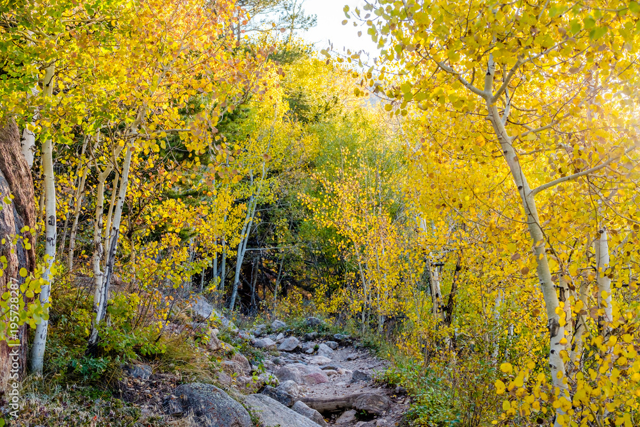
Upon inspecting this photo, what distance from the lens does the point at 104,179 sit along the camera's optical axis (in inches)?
201

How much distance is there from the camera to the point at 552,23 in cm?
269

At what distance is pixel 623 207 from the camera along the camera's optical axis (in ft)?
9.68

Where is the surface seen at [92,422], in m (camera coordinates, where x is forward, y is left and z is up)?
(3.71, 1.99, -1.82)

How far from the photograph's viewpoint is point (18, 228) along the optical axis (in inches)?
169

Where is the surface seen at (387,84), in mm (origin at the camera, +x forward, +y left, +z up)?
(3482, -554, 1062)

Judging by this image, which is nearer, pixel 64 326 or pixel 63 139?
pixel 63 139

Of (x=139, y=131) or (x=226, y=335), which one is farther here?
(x=226, y=335)

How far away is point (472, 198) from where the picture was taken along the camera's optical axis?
429cm

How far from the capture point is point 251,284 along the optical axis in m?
18.1

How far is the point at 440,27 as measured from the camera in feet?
7.71

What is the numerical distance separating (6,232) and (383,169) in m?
12.9

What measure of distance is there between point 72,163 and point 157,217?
142 centimetres

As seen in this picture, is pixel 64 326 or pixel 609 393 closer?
pixel 609 393

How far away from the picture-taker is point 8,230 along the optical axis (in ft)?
13.1

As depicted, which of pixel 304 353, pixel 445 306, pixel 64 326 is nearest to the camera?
pixel 64 326

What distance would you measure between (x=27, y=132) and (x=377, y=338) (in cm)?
909

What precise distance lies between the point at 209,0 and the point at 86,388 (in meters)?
4.54

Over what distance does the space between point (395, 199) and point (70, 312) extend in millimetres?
11510

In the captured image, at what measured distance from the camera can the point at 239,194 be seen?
14805mm

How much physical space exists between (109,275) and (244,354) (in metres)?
4.46

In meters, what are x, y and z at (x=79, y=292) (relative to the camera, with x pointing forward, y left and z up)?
(5.28, 2.99, -0.98)

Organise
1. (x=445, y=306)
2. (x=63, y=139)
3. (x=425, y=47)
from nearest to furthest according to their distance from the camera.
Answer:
(x=425, y=47) → (x=63, y=139) → (x=445, y=306)
